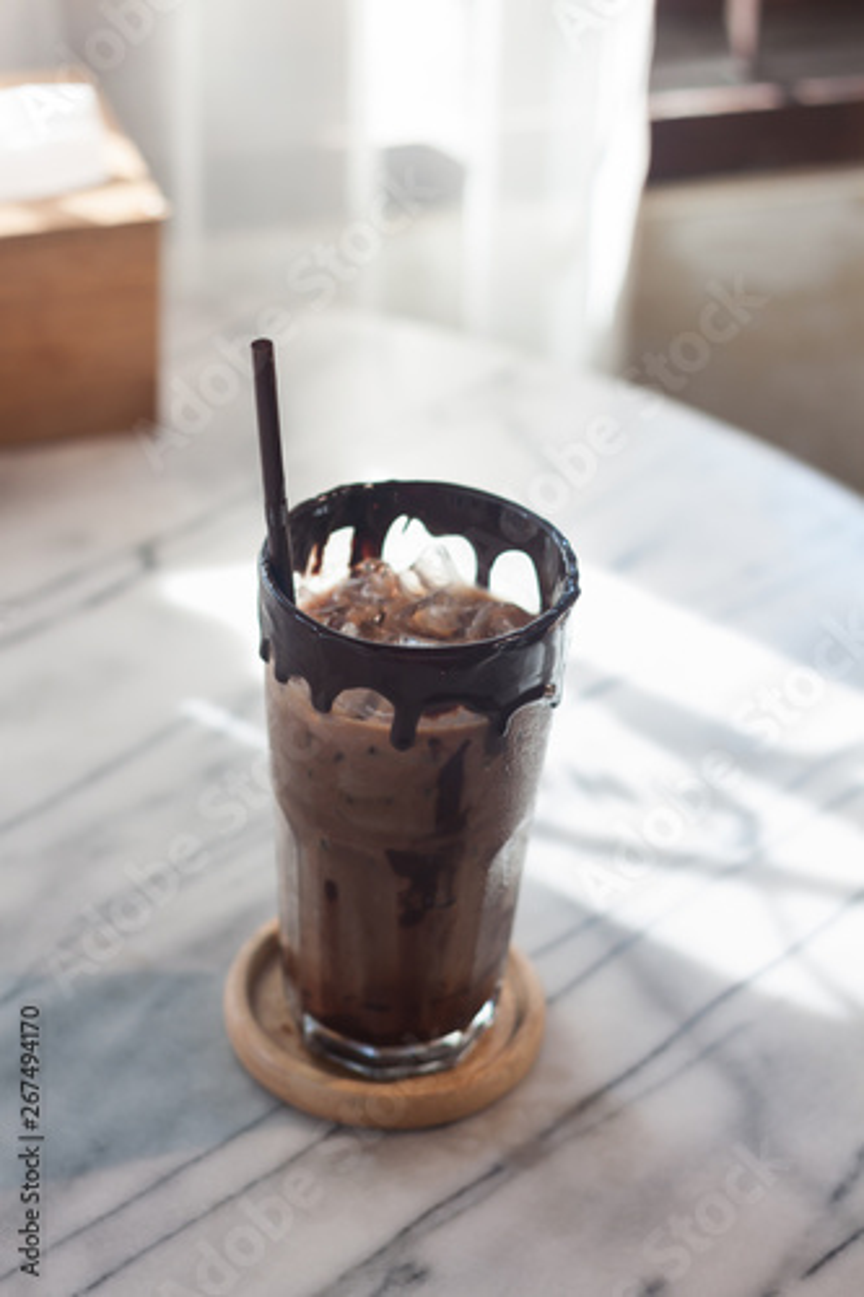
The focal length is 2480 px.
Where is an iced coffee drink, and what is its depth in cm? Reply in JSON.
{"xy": [408, 774], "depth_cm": 68.9}
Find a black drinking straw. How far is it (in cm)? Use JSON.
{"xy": [273, 463], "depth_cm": 68.1}
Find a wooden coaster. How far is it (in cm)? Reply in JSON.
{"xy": [356, 1093], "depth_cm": 73.8}
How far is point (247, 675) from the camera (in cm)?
93.2
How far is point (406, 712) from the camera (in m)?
0.68
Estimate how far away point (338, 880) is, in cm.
72.5
